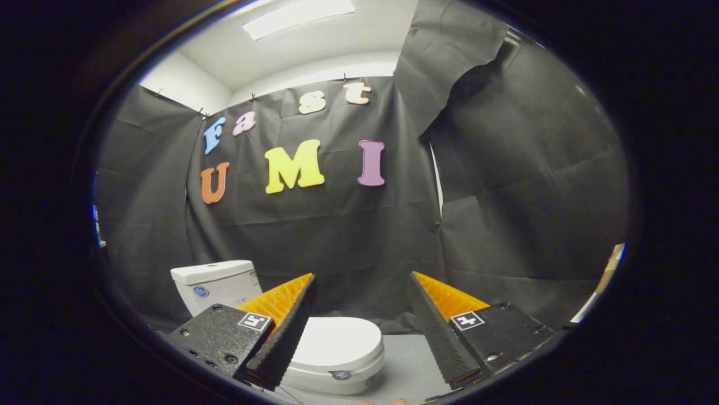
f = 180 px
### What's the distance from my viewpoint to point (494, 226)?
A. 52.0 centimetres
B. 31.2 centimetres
A. 52.0 centimetres

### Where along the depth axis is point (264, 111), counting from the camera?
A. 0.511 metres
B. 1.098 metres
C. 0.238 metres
B. 1.098 metres

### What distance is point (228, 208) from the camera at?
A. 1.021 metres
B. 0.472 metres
A. 1.021 metres

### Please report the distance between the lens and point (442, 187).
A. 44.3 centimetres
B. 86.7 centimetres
B. 86.7 centimetres

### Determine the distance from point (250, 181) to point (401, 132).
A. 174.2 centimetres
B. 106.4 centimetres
B. 106.4 centimetres

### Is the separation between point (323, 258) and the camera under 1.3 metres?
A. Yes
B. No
A. Yes

